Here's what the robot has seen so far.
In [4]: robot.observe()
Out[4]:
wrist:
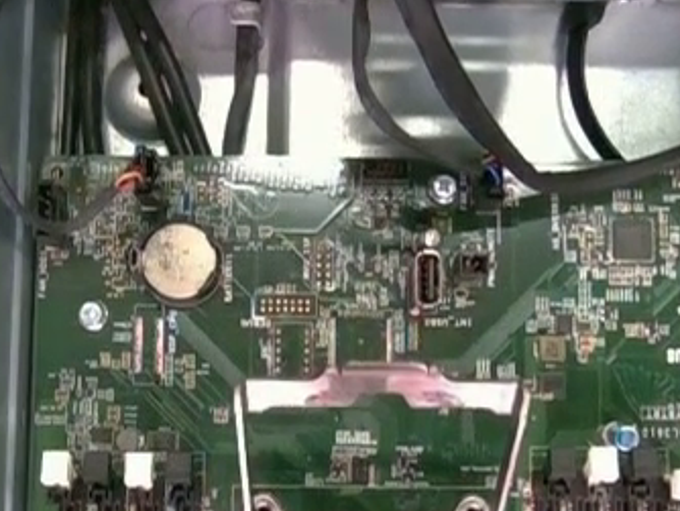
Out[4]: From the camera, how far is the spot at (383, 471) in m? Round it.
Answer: About 0.21 m
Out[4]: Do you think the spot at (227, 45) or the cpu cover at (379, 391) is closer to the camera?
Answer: The cpu cover at (379, 391)
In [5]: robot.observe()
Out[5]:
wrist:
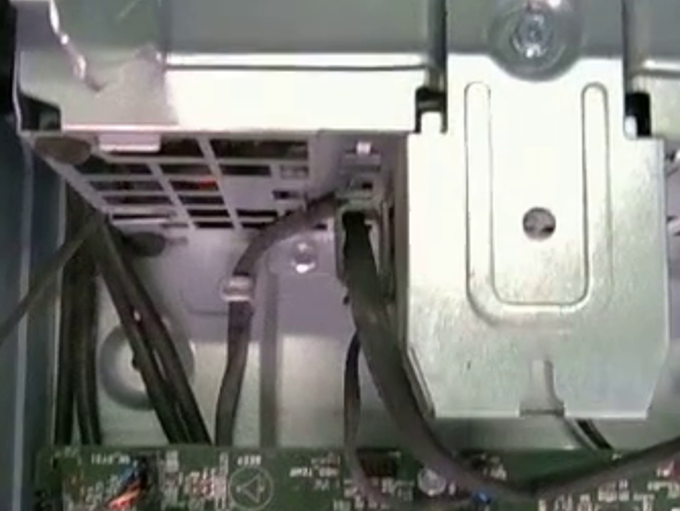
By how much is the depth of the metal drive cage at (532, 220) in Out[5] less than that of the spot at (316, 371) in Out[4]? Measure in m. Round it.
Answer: 0.06 m
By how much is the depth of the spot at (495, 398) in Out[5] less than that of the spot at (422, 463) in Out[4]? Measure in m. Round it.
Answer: 0.07 m
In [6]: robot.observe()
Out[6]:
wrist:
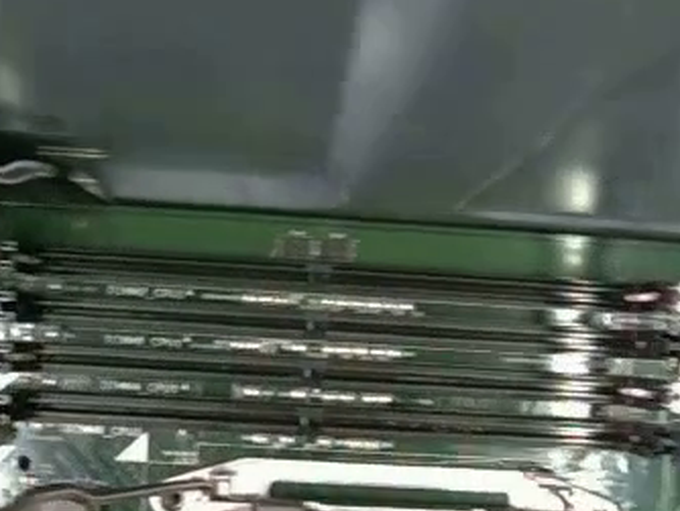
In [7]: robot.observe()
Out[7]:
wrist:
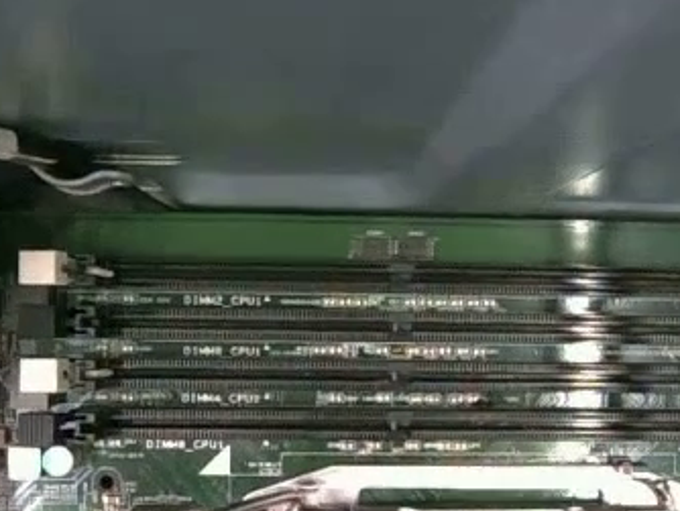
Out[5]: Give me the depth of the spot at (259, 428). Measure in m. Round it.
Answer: About 0.24 m
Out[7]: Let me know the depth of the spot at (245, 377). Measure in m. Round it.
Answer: About 0.17 m
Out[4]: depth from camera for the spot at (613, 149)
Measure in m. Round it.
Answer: About 0.23 m
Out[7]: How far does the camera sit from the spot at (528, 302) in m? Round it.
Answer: About 0.17 m
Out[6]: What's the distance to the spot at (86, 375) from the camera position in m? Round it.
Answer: About 0.17 m
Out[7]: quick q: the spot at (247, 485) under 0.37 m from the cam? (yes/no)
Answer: Yes
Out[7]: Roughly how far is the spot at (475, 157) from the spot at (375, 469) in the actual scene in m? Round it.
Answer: About 0.07 m
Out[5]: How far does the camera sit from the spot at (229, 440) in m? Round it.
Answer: About 0.23 m
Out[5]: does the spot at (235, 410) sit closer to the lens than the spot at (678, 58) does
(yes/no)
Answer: No
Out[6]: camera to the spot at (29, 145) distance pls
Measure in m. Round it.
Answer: About 0.15 m
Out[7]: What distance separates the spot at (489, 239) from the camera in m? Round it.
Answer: About 0.17 m
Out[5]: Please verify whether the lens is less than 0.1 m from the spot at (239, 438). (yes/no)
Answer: No
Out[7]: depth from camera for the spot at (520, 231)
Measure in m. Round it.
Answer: About 0.17 m
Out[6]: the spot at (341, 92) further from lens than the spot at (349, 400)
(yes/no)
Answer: No
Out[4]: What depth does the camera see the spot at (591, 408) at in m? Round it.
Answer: About 0.22 m
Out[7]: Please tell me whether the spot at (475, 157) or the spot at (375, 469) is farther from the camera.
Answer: The spot at (375, 469)
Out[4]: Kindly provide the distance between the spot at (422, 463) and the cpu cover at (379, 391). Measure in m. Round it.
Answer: About 0.02 m
